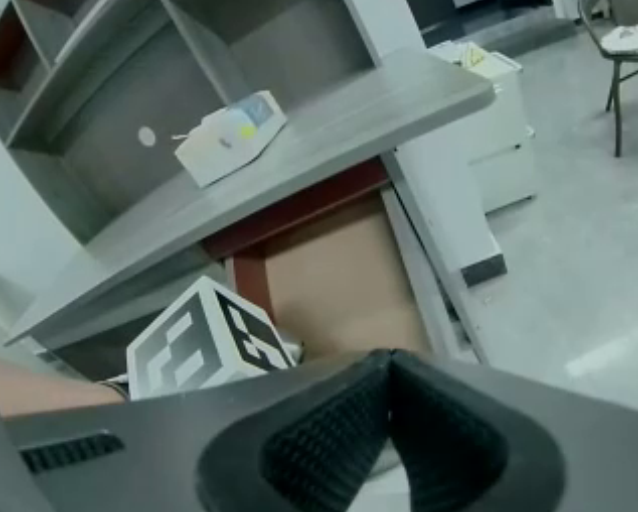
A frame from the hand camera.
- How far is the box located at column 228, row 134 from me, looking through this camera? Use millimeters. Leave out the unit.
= 293
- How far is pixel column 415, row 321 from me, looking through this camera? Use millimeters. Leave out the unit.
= 279
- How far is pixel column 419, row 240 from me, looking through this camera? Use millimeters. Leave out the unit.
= 270
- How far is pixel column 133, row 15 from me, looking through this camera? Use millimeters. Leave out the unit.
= 463
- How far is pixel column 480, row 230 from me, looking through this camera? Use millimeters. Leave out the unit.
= 764
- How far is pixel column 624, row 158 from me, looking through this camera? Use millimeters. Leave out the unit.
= 742
